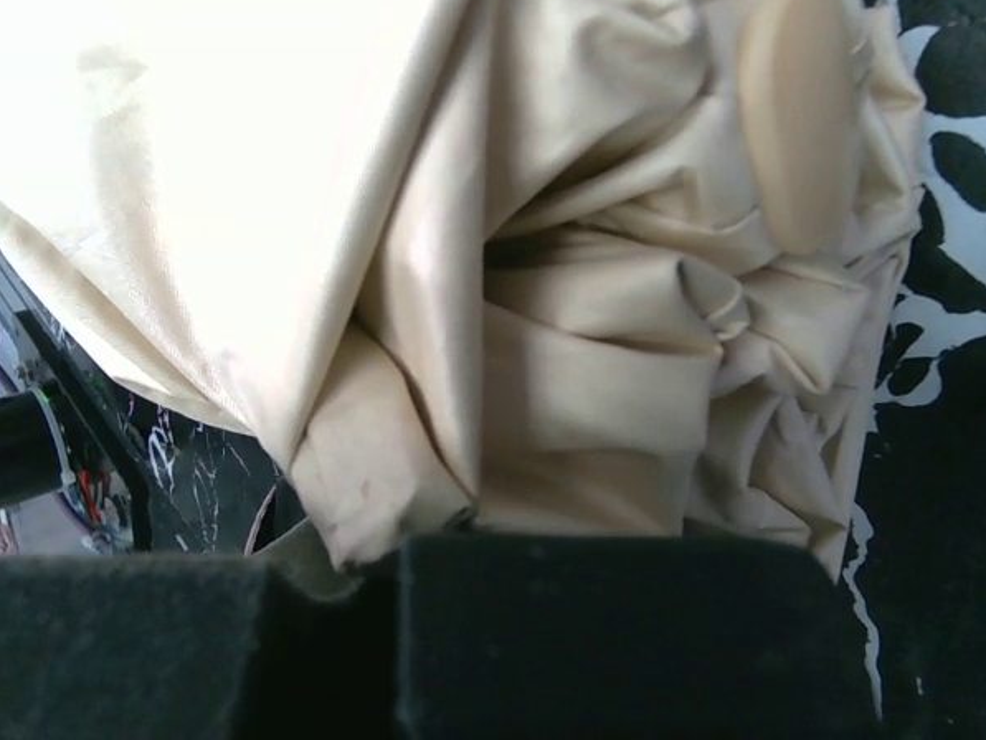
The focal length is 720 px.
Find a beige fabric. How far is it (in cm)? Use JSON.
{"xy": [354, 177], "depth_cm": 6.3}
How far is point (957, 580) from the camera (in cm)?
9.1
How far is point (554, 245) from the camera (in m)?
0.071
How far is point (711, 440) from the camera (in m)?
0.080
